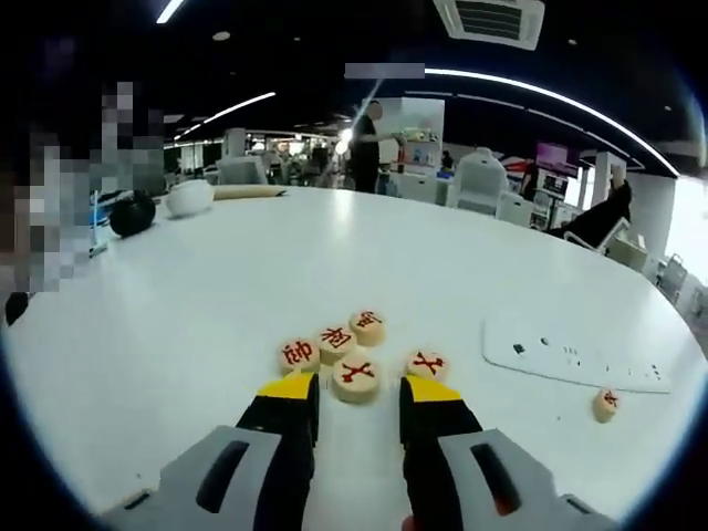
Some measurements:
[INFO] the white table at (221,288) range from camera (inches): 8.0
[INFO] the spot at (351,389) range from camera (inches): 4.3
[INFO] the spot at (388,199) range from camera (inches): 27.8
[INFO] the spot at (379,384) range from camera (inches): 4.5
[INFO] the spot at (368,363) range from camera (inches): 4.9
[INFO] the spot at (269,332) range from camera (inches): 6.2
